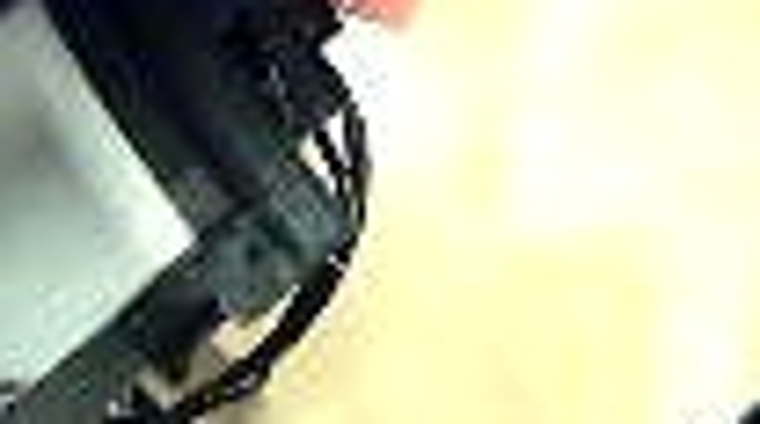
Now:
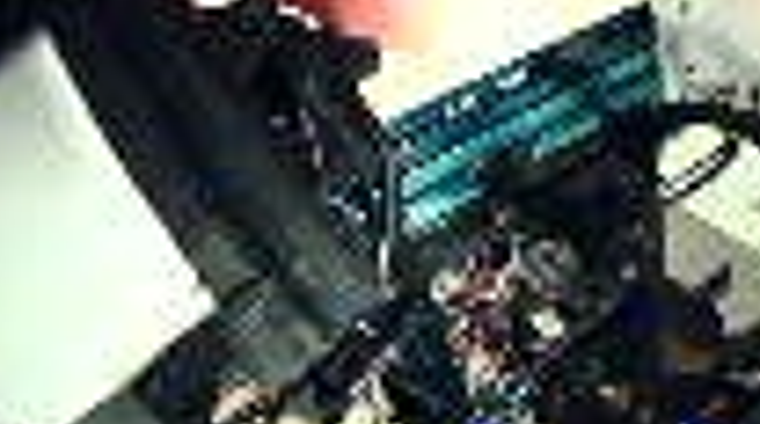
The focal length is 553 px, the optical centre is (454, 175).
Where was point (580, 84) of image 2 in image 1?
hidden
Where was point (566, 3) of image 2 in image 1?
out of view
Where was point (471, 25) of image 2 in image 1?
[689, 413]
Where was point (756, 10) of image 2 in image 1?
out of view
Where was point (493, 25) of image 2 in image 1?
[715, 402]
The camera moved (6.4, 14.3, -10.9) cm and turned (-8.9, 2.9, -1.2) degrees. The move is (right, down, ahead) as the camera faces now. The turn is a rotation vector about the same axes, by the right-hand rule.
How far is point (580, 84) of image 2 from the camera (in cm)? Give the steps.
In image 1: hidden, so can't triangulate
Depth by eye ~ 42.5 cm
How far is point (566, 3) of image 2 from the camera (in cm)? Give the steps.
In image 1: out of view, so can't triangulate
Depth by eye ~ 33.0 cm
